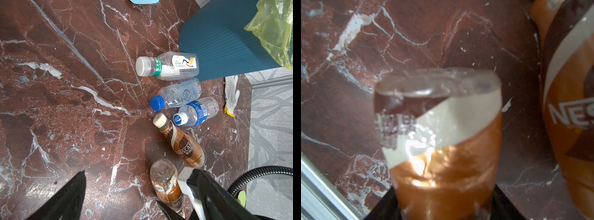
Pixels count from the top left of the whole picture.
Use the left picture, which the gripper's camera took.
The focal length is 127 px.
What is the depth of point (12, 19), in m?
0.185
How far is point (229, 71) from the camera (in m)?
0.341
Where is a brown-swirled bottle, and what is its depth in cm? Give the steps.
Location: (182, 144)
Opposite edges: (157, 114), (202, 165)
Apparent span = √((202 − 157)² + (165 − 114)²) = 68 px
True span ≈ 16.7 cm
Distance = focal length × true span / apparent span = 127 × 16.7 / 68 = 31.2 cm
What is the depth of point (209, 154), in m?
0.451
